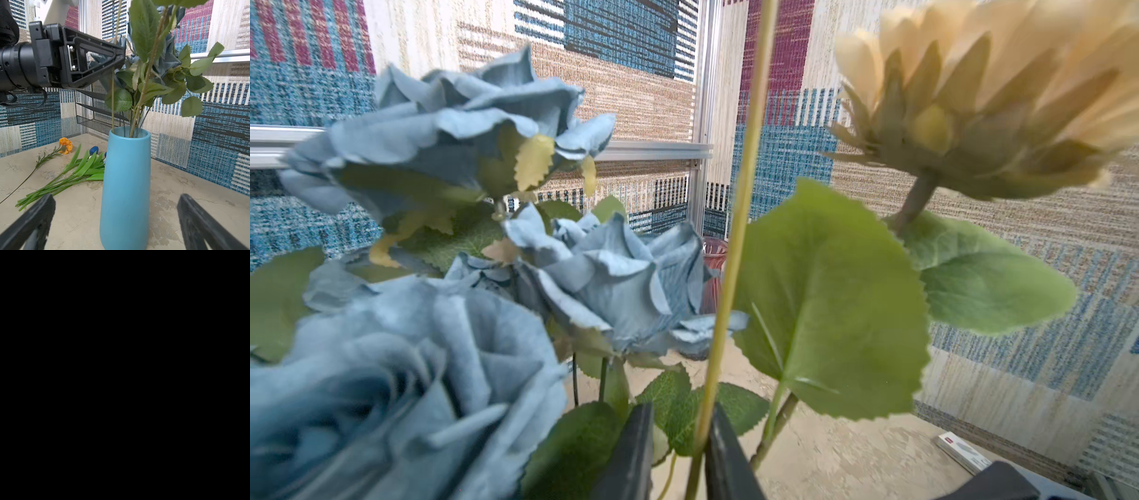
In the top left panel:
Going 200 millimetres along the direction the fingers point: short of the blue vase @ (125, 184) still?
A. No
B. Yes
A
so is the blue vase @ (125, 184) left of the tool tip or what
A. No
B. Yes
A
